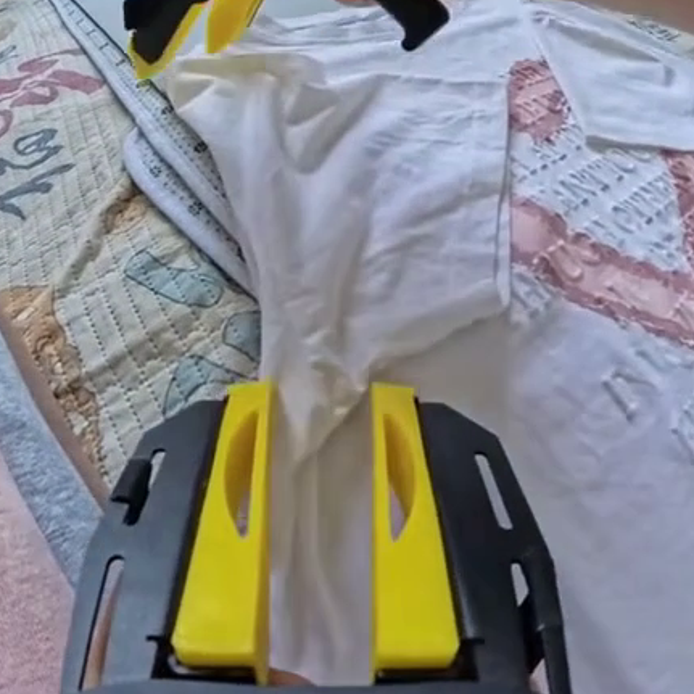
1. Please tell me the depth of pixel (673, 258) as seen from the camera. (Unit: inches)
9.5 in.
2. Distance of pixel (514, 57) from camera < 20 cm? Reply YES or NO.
NO.
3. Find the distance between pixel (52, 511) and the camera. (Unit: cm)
14.2 cm.
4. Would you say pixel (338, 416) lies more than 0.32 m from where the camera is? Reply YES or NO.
NO.
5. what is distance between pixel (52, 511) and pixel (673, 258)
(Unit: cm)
35.3 cm.
